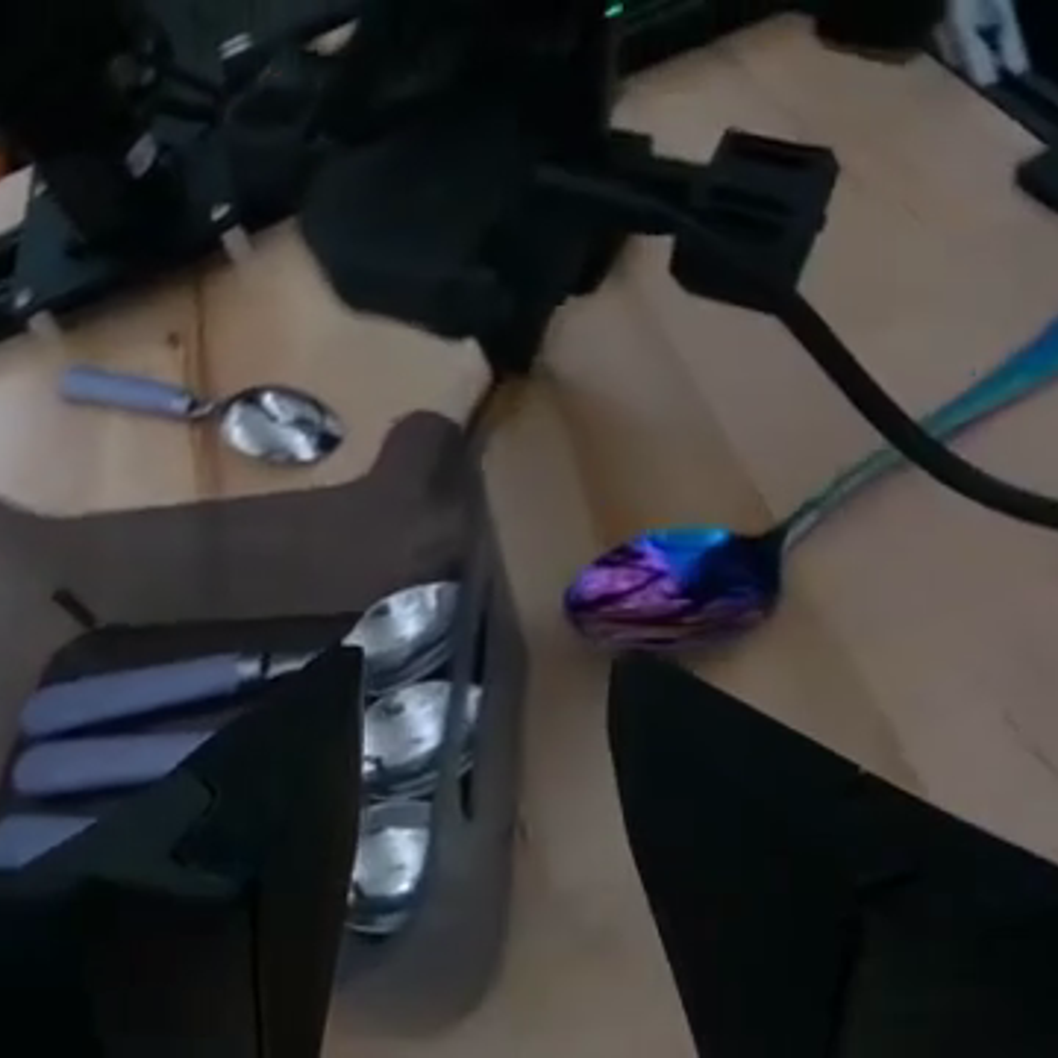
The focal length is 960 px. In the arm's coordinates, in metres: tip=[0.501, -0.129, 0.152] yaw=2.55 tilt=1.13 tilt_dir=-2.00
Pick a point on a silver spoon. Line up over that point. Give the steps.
Silver spoon: pixel (395, 824)
Spot straight below the gripper: (679, 1050)
Error right in the picture ≈ -0.058 m
Error up in the picture ≈ 0.050 m
Picture right, in the arm's axes = (cos(yaw), sin(yaw)) = (cos(2.55), sin(2.55)) = (-0.830, 0.558)
Picture up, in the arm's axes = (-sin(yaw), cos(yaw)) = (-0.558, -0.830)
Move = error right · picture right + error up · picture up = -0.058 · (-0.830, 0.558) + 0.050 · (-0.558, -0.830) = (0.020, -0.074) m
Goal = tip + move = (0.501, -0.129) + (0.020, -0.074) = (0.521, -0.203) m
Distance to move = √(0.020² + (-0.074)²) = 0.077 m
Lined up before the move (within 0.02 m)? 0.077 ≥ 0.02, so no
